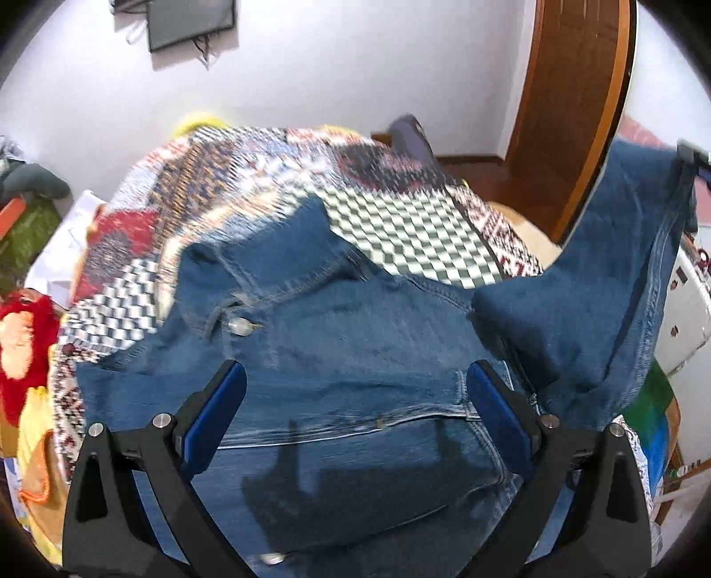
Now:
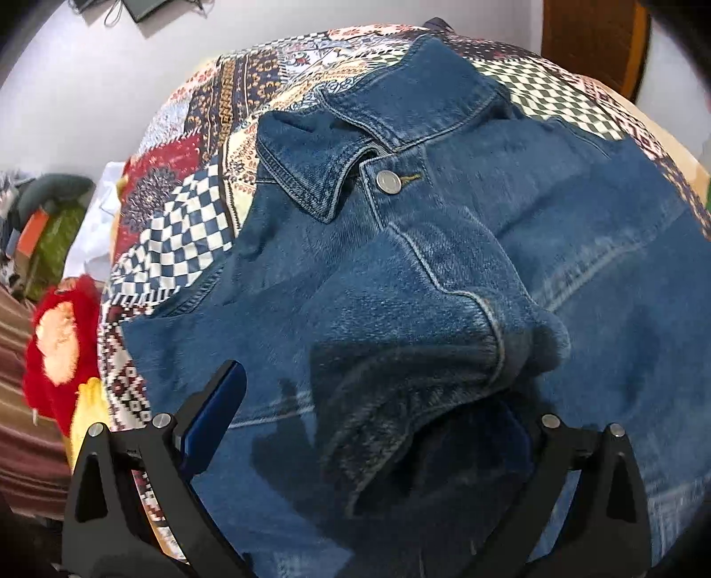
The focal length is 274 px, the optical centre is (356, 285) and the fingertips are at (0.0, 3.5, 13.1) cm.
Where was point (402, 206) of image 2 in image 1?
[245, 346]
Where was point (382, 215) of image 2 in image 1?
[233, 349]
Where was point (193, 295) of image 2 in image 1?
[124, 357]
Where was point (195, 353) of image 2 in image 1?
[120, 400]
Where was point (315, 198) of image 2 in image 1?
[197, 326]
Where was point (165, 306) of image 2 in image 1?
[105, 359]
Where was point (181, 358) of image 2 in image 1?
[111, 399]
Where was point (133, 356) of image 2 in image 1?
[79, 386]
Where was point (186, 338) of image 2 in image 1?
[116, 388]
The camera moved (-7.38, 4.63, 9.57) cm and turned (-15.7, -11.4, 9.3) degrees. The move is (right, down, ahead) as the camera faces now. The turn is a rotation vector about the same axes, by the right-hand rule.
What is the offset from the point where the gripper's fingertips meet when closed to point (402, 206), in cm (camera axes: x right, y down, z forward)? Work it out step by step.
In image 1: (245, 346)
Lens distortion: too large to triangulate
Depth ≈ 15.3 cm
Right of the camera ≈ 2.7 cm
Down from the camera ≈ -4.6 cm
Offset = (right, down, depth) - fingertips = (2.7, -4.6, 15.3) - (0.0, 3.5, 13.1) = (2.7, -8.1, 2.2) cm
If I closed now, would that point be between the fingertips? no
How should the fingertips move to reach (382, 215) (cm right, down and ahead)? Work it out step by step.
In image 1: (233, 349)
Lens distortion: too large to triangulate
Depth ≈ 15.4 cm
Right of the camera ≈ 1.5 cm
Down from the camera ≈ -4.1 cm
Offset = (right, down, depth) - fingertips = (1.5, -4.1, 15.4) - (0.0, 3.5, 13.1) = (1.5, -7.6, 2.3) cm
If I closed now, would that point be between the fingertips? no
